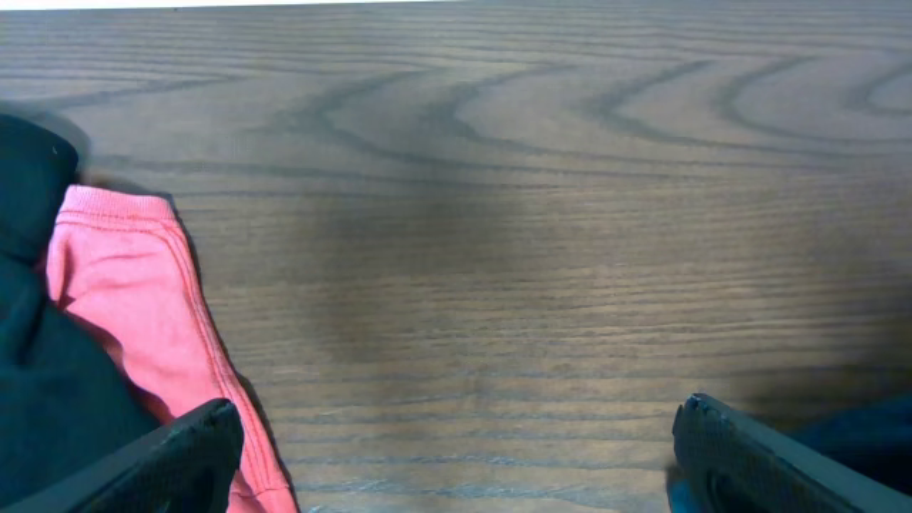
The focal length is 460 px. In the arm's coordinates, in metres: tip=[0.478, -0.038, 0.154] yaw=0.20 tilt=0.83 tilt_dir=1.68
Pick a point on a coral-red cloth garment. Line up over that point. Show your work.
Coral-red cloth garment: pixel (121, 275)
Where the gripper would land: (429, 429)
Gap right in the picture: about -0.168 m
Gap up in the picture: about 0.076 m
Picture right, in the arm's axes = (cos(yaw), sin(yaw)) = (cos(0.20), sin(0.20)) = (0.980, 0.199)
Picture up, in the arm's axes = (-sin(yaw), cos(yaw)) = (-0.199, 0.980)
Move = gap right * picture right + gap up * picture up = -0.168 * (0.980, 0.199) + 0.076 * (-0.199, 0.980) = (-0.180, 0.041) m
Target = tip + move = (0.478, -0.038) + (-0.180, 0.041) = (0.298, 0.003) m
Length of the move = sqrt((-0.180)^2 + 0.041^2) = 0.185 m
Lined up already (within 0.02 m)? 0.185 >= 0.02, so no
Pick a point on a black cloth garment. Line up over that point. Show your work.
Black cloth garment: pixel (71, 413)
Where the gripper would land: (429, 429)
Gap right in the picture: about -0.169 m
Gap up in the picture: about 0.005 m
Picture right, in the arm's axes = (cos(yaw), sin(yaw)) = (cos(0.20), sin(0.20)) = (0.980, 0.199)
Picture up, in the arm's axes = (-sin(yaw), cos(yaw)) = (-0.199, 0.980)
Move = gap right * picture right + gap up * picture up = -0.169 * (0.980, 0.199) + 0.005 * (-0.199, 0.980) = (-0.167, -0.029) m
Target = tip + move = (0.478, -0.038) + (-0.167, -0.029) = (0.311, -0.067) m
Length of the move = sqrt((-0.167)^2 + (-0.029)^2) = 0.169 m
Lined up already (within 0.02 m)? 0.169 >= 0.02, so no
